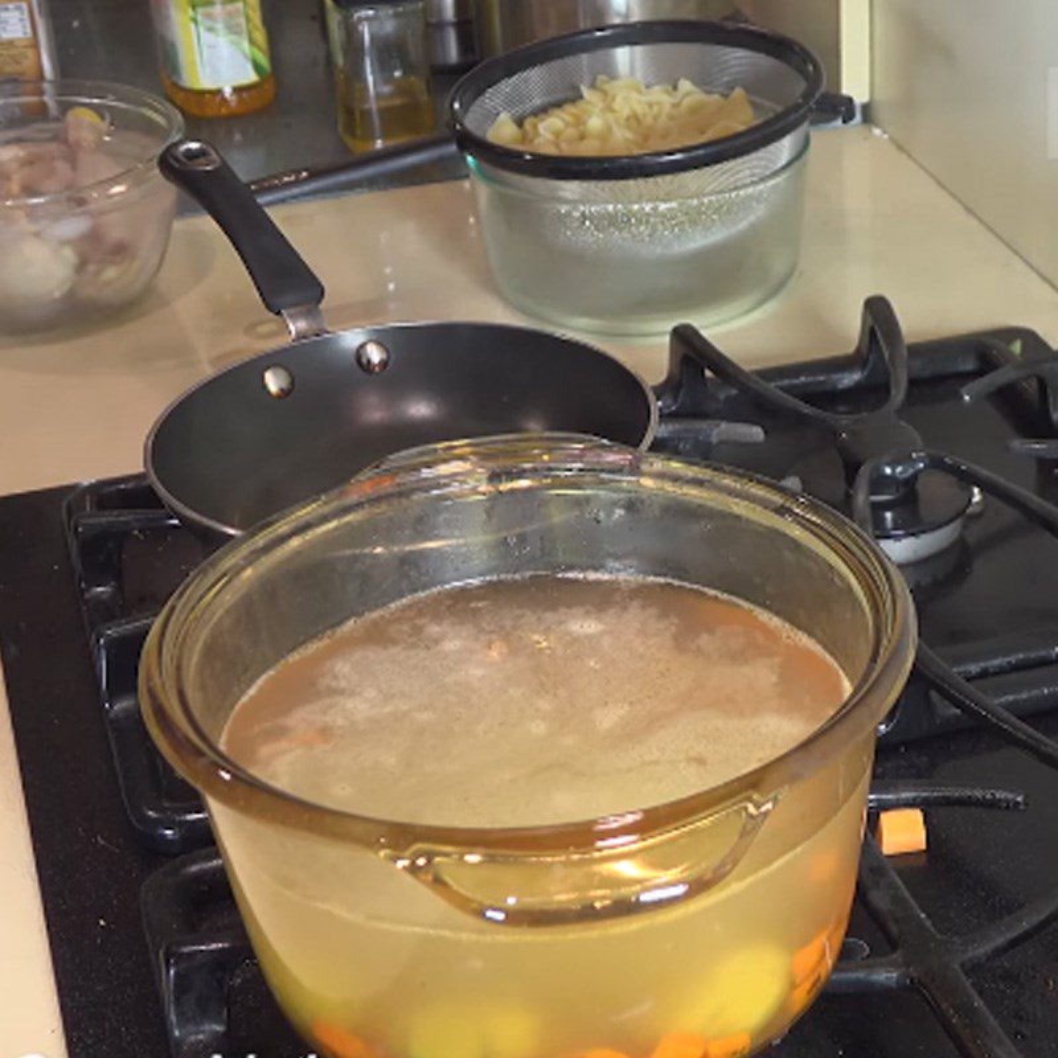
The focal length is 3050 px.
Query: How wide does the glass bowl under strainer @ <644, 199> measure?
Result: 0.5 ft
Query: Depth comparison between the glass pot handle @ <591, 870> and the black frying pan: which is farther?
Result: The black frying pan
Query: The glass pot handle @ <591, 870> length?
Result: 0.3 ft
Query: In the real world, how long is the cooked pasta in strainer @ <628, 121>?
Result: 0.4 ft
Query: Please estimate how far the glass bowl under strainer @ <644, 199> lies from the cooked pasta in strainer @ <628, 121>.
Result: 0.4 ft
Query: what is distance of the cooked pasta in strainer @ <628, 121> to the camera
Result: 5.1 ft
